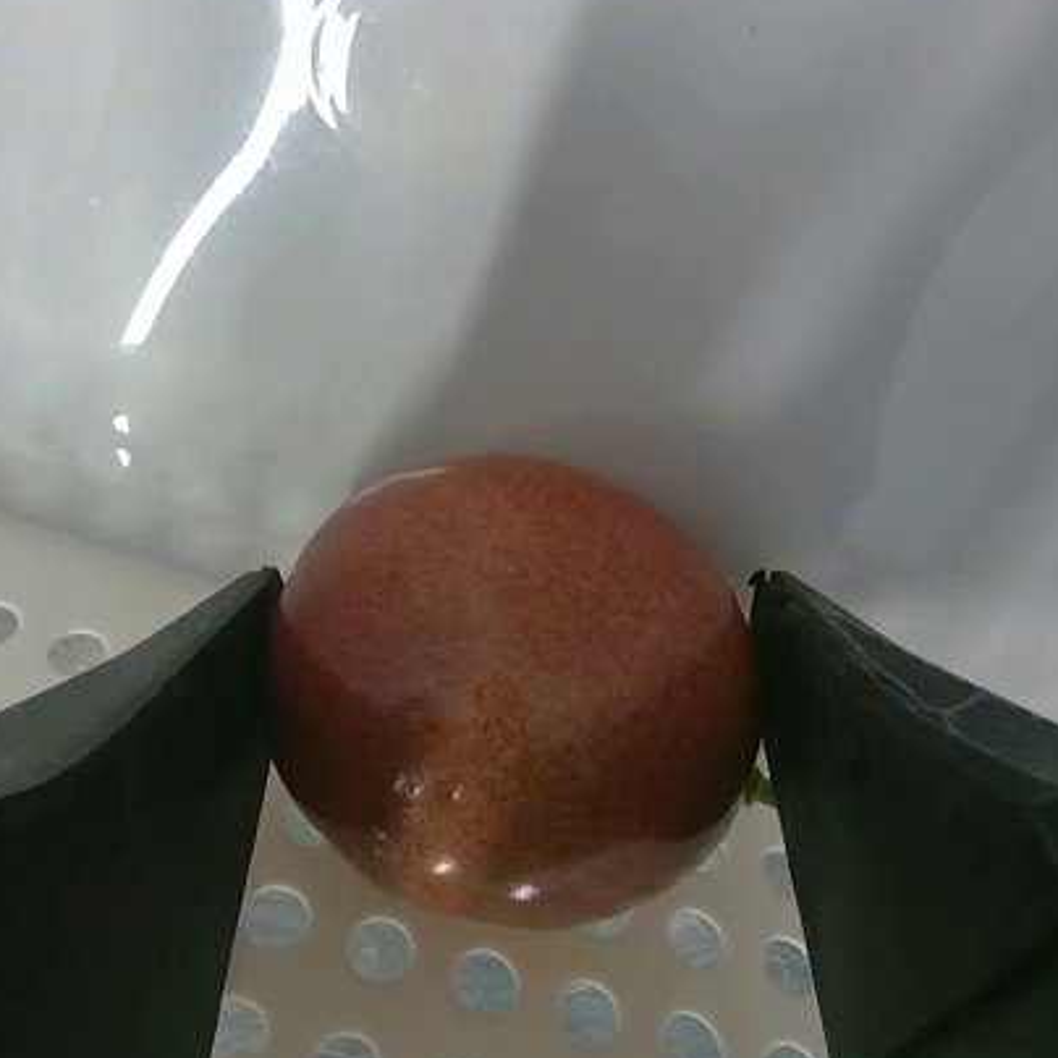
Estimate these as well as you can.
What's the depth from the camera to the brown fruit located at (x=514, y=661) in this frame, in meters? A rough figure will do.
0.12 m.
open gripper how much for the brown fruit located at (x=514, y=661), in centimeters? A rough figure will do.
6 cm.
